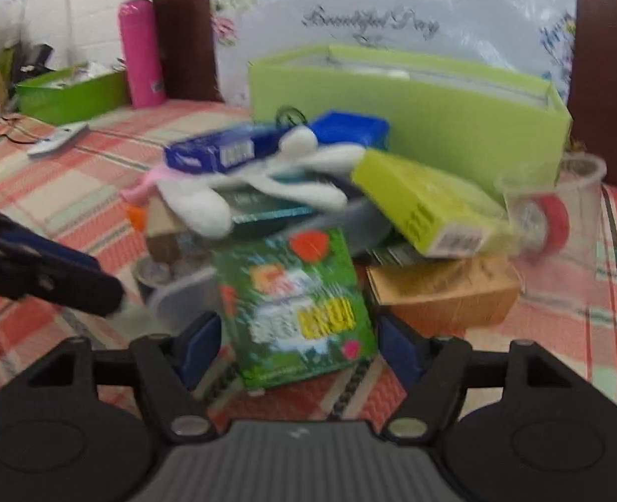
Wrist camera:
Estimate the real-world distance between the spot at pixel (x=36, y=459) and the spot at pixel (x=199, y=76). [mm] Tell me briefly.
~617 mm
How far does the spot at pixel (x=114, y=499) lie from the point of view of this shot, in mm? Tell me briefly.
Depth: 37 mm.
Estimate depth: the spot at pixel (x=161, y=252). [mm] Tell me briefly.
Roughly 197 mm.
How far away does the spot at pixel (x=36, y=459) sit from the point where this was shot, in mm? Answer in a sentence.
It's 39 mm away.
